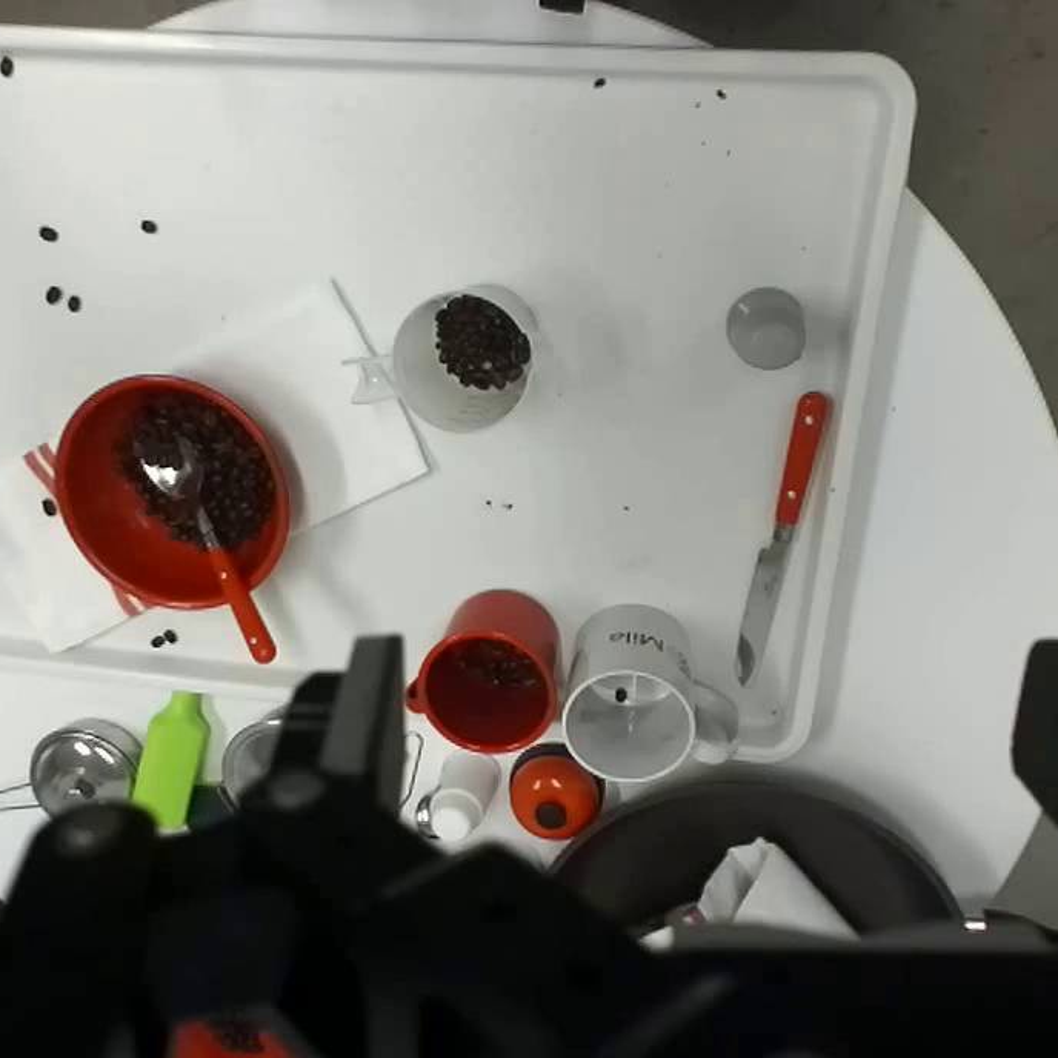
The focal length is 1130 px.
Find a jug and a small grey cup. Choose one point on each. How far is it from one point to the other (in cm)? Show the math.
Jug: at (431, 395), depth ≈ 73.8 cm
Small grey cup: at (766, 329), depth ≈ 67.4 cm
Offset in the image plane ≈ 20.6 cm
Depth offset = 73.8 − 67.4 = 6.4 cm
Straight-line distance = √(offset in the image plane² + depth offset²) = √(20.6² + 6.4²) = 21.6 cm
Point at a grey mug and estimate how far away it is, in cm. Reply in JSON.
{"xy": [632, 714], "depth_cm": 78.1}
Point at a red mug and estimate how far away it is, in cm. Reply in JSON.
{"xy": [494, 677], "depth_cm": 79.2}
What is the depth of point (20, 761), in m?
0.926
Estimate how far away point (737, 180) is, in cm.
67.0
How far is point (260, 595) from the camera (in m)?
0.827
